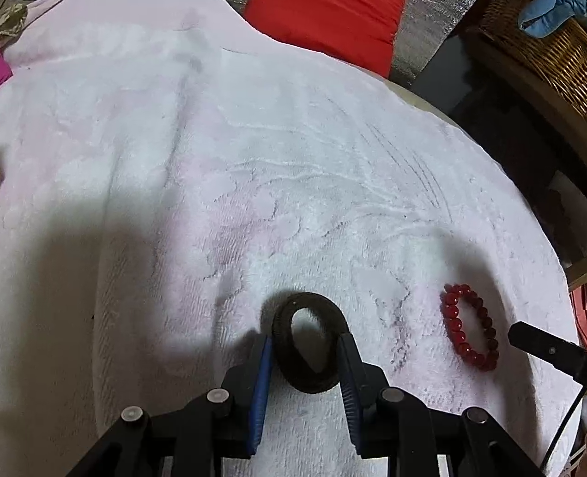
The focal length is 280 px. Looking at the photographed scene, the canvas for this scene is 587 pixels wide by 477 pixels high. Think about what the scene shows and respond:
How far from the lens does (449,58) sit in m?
0.746

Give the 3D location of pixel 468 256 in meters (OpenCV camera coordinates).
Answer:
(0.159, 0.013, 0.224)

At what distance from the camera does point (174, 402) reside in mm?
96

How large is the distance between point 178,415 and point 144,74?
0.311 m

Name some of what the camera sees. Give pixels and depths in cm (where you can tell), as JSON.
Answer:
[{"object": "dark ring-shaped bangle", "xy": [307, 345]}, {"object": "wicker basket", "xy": [552, 54]}, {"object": "white towel", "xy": [210, 160], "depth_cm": 17.8}]

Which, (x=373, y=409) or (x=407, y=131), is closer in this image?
(x=373, y=409)

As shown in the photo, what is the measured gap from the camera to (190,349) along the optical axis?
111mm

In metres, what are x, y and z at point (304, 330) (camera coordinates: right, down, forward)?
(0.005, 0.044, 0.130)

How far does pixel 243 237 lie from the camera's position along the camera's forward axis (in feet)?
0.503

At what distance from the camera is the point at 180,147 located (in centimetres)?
17.7

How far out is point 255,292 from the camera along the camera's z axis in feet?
0.450

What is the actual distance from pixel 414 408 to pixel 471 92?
1.215 meters

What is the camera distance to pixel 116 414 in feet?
0.273

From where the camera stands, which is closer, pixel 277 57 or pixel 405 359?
pixel 405 359

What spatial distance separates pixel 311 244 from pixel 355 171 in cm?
9.4

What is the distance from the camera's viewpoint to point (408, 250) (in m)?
0.191

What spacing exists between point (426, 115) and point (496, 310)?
38.2 cm

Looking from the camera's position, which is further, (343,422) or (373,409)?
(343,422)
